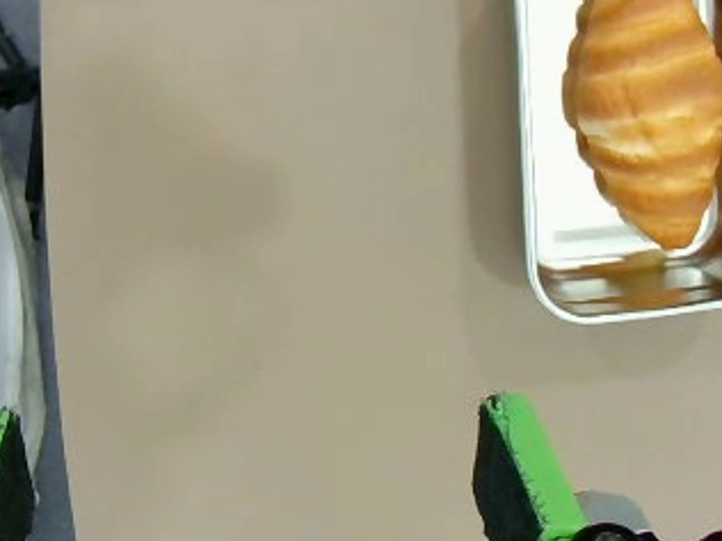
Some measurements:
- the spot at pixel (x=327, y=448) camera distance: 41.9 centimeters
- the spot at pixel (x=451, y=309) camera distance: 40.3 centimeters
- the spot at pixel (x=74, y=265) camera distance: 38.5 centimeters
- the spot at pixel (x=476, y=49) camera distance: 37.1 centimeters
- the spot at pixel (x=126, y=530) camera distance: 42.7 centimeters
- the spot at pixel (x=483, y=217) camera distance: 39.2 centimeters
